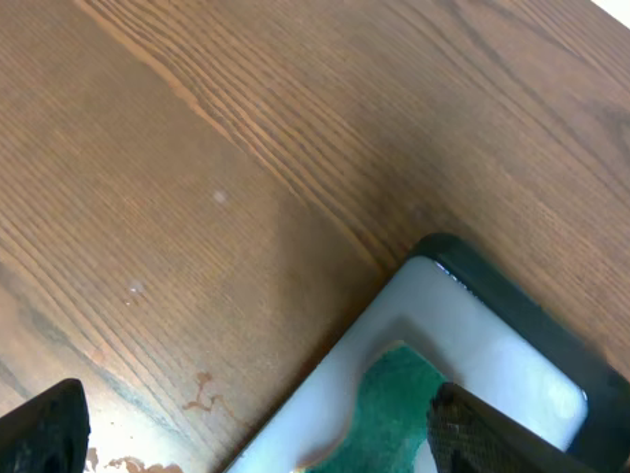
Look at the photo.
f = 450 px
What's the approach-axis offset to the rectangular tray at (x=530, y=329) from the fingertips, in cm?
roughly 19 centimetres

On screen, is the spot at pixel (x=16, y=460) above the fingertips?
no

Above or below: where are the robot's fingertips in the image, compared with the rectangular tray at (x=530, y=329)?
below

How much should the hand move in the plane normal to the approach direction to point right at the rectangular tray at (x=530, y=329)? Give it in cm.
20 centimetres to the right, 12 centimetres down

